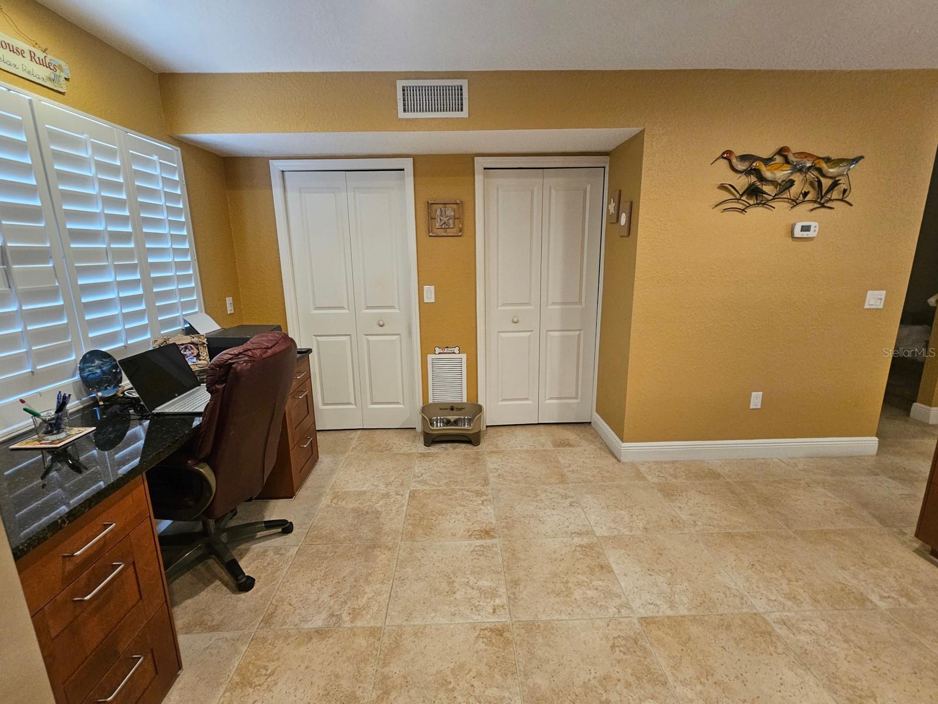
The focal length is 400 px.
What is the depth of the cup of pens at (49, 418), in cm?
140.9
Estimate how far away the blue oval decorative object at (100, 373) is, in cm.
167.3
